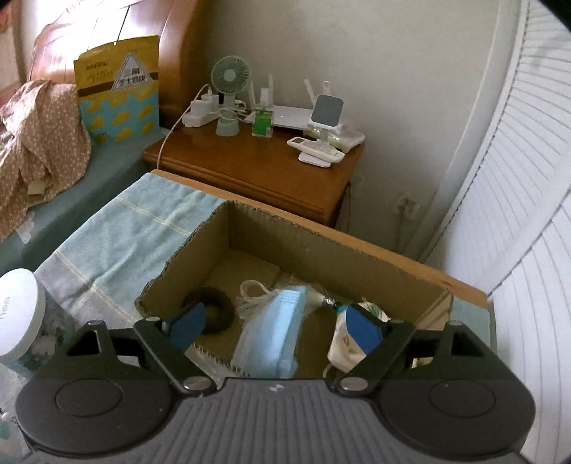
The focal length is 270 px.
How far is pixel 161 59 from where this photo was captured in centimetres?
56.5

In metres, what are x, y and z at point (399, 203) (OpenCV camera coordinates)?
(0.399, -0.143, 0.824)

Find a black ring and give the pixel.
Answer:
[214,312]

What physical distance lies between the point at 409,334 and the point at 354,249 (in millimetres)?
147

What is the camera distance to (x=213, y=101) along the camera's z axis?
0.652 m

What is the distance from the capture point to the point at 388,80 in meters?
0.583

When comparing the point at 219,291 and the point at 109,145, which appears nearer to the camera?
the point at 219,291

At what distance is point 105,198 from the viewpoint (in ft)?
1.783

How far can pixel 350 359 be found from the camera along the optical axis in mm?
188

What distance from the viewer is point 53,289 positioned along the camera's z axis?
233 mm

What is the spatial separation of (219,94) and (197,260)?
2.158 ft

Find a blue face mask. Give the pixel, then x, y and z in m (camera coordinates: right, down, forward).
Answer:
(271, 339), at (-0.006, 0.069, 0.189)

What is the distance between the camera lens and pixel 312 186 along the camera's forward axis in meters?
0.512

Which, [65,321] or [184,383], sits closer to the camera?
[184,383]

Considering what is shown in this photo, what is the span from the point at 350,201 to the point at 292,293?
0.750m

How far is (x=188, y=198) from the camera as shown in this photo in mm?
362

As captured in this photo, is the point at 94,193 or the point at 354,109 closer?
the point at 94,193

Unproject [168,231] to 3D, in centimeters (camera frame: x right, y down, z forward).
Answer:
(-14.1, -1.8, 31.5)

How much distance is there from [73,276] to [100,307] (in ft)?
0.228
